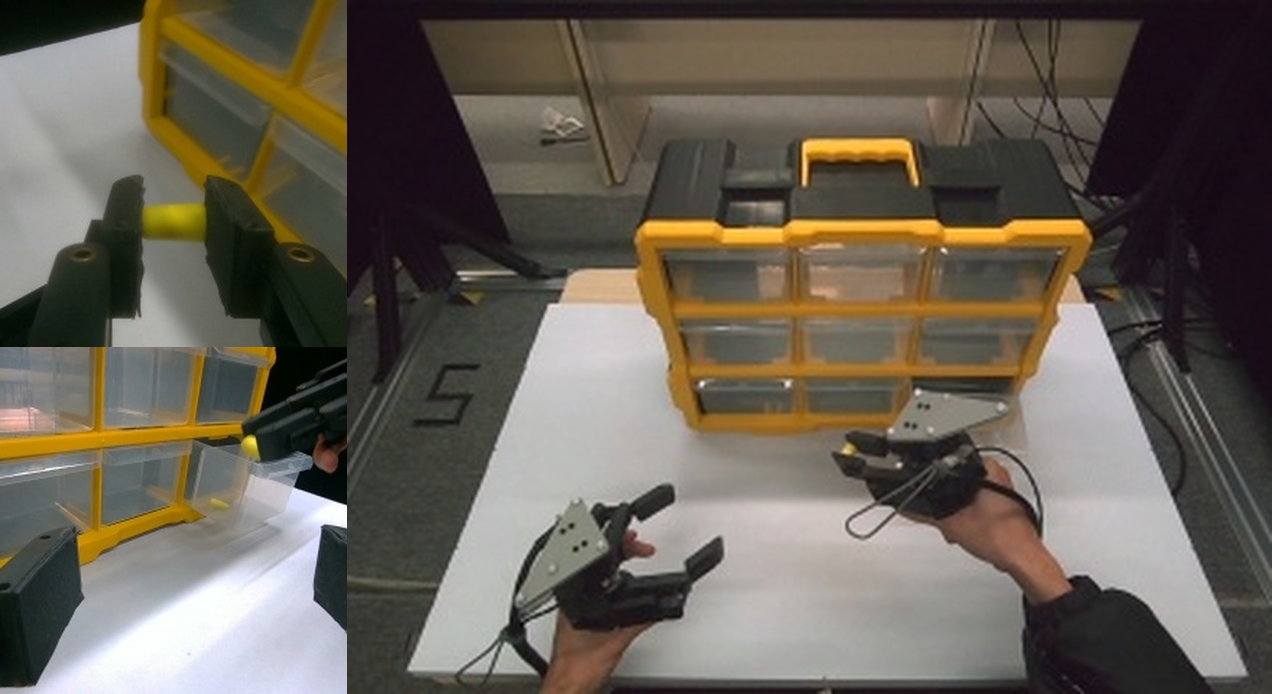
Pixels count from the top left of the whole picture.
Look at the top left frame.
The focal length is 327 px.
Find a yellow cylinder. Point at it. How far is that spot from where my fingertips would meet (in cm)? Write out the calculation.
Where the fingertips would meet: pixel (170, 198), depth ~ 11.2 cm
Yellow cylinder: pixel (172, 222), depth ~ 8.8 cm
Forward = object depth - fingertip depth = 8.8 - 11.2 = -2.4 cm
Right of the fingertips ~ -0.1 cm
Down from the fingertips ~ 0.5 cm
Distance = sqrt(forward**2 + right**2 + down**2) = sqrt((-2.4)**2 + (-0.1)**2 + 0.5**2) = 2.5 cm
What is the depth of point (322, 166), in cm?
17.9
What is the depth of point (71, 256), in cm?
6.7
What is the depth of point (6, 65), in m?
0.420
